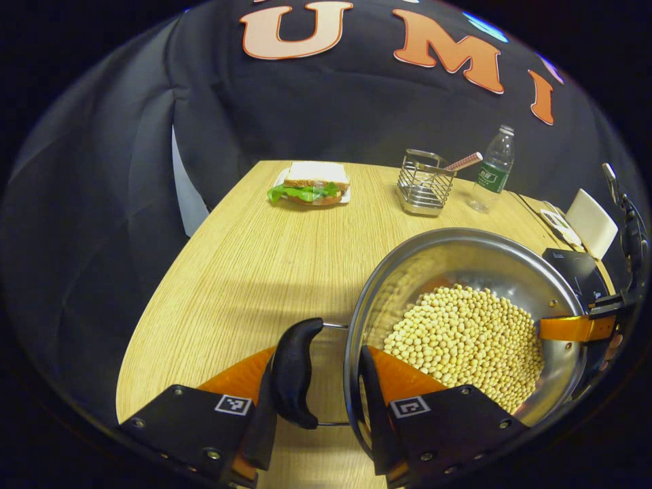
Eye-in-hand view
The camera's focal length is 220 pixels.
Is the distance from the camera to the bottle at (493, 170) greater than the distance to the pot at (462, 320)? yep
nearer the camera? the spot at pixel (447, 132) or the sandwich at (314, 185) the sandwich at (314, 185)
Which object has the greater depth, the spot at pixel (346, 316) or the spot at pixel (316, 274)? the spot at pixel (316, 274)
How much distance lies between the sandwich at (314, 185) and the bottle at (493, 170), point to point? about 14.0 inches
